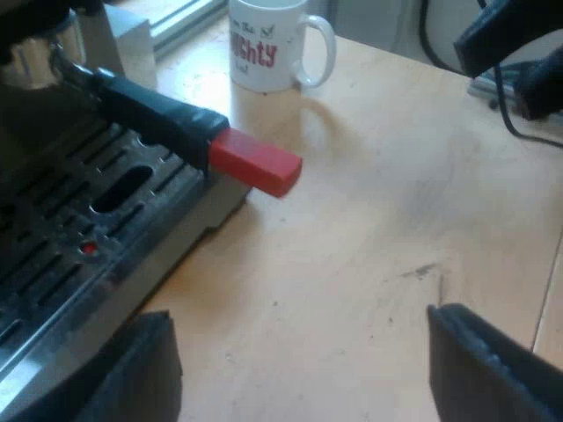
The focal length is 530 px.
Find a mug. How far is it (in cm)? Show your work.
Location: (266, 26)
Edge pixels: (230, 46), (335, 46)
Size in pixels = 335 - 230 = 105 px
True size ≈ 10.9 cm
Depth = focal length * true size / size in pixels = 530 * 10.9 / 105 = 55.0 cm
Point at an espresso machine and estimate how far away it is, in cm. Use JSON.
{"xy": [106, 206], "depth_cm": 37.5}
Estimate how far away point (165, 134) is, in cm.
28.4
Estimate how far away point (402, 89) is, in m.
0.602
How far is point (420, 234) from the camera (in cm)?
45.1
